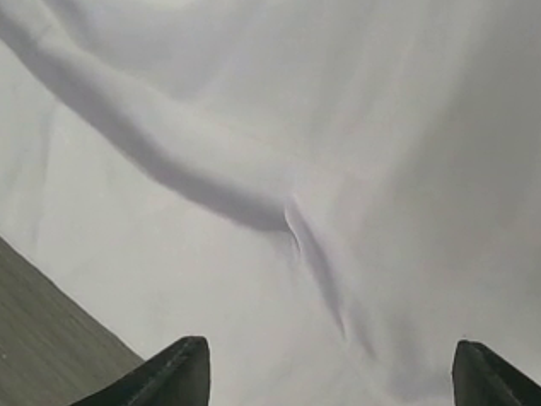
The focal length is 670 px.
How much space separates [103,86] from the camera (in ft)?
0.84

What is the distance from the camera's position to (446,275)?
214 mm

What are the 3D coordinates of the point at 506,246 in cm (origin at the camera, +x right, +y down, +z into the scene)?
(7.4, 1.4, 20.4)

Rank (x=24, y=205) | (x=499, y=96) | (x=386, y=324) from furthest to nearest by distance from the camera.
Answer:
(x=24, y=205) > (x=386, y=324) > (x=499, y=96)

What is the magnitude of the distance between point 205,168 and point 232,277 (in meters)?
0.04

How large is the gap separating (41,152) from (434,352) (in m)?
0.17

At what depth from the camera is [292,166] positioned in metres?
0.23

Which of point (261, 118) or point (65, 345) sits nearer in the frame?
point (261, 118)

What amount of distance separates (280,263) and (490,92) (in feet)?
0.29

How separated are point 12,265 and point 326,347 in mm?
164

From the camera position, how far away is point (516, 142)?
19.6 centimetres

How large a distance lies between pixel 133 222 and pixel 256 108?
6.8cm

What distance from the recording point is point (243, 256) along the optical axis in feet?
0.79

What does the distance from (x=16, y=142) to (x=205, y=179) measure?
3.39 inches

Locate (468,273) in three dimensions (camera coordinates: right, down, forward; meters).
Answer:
(0.064, 0.023, 0.211)

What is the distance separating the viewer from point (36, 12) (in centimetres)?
26.5

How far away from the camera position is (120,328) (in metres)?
0.28

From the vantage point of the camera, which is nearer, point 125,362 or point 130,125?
point 130,125

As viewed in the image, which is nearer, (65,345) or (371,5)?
(371,5)

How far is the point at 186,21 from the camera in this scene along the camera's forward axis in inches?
9.22

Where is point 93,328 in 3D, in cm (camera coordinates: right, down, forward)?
(-7.9, 5.6, 30.4)

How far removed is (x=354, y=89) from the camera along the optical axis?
8.39 inches

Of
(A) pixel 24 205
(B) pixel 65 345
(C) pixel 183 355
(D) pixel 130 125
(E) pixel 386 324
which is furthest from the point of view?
(B) pixel 65 345
